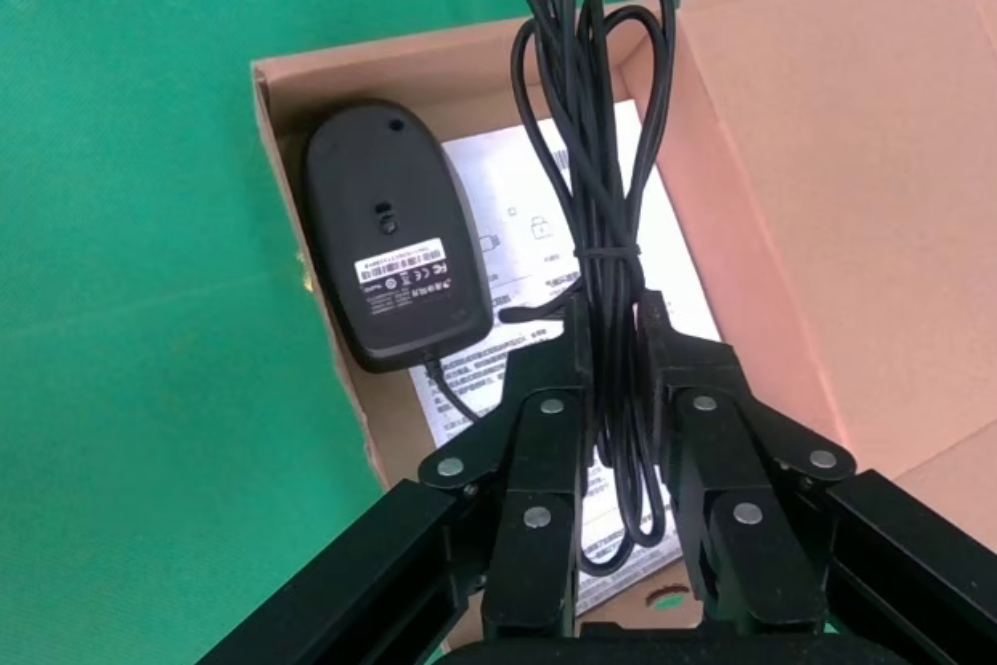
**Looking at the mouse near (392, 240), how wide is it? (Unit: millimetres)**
about 60 millimeters

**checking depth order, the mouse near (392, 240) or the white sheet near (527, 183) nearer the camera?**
the mouse

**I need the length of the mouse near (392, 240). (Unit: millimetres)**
about 99 millimeters

